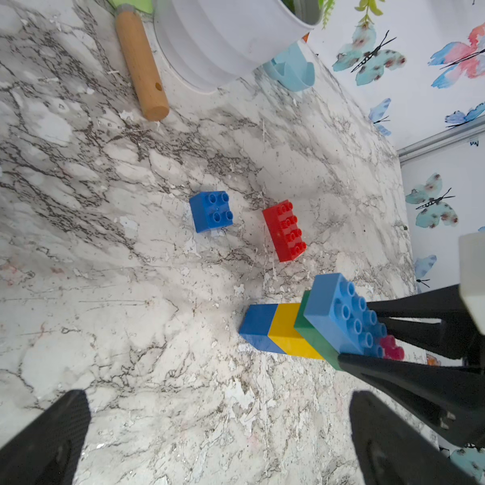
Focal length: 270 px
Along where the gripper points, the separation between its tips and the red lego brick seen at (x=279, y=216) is 23 cm.
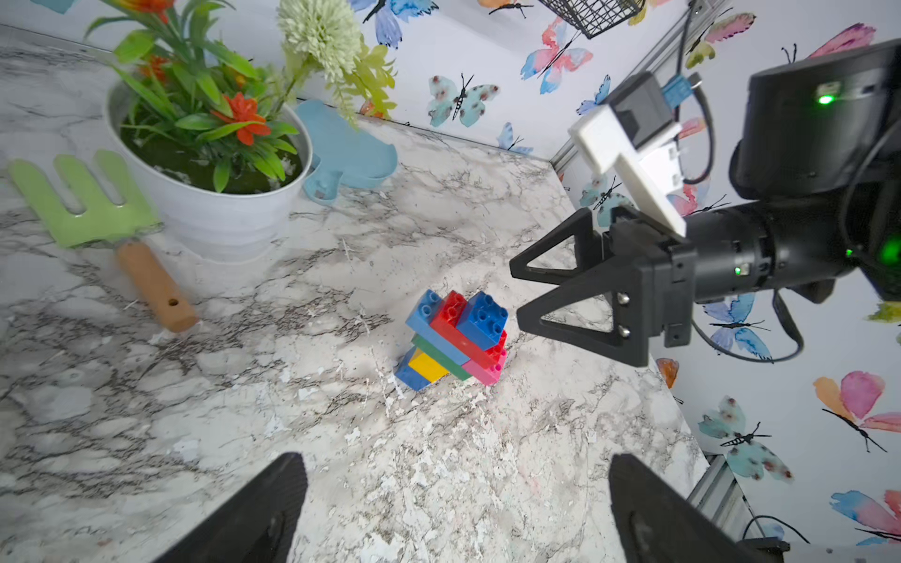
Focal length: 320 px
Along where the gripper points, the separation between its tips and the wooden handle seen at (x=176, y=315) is 15 cm.
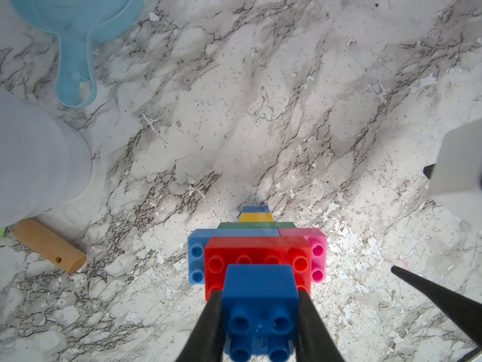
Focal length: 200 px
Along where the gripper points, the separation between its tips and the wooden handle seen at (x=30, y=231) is 12 cm.
